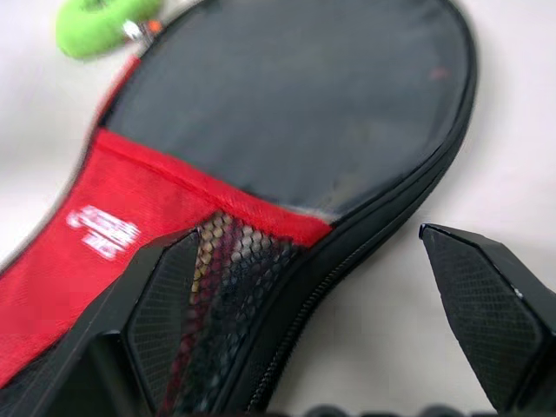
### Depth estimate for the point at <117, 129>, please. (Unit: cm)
19.7 cm

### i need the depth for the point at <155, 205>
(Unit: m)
0.154 m

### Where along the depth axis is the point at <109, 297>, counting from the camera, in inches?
2.5 in

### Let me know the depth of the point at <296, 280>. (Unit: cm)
12.0 cm

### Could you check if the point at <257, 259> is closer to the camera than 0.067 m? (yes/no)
No

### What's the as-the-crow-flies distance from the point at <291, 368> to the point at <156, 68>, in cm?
19.6 cm

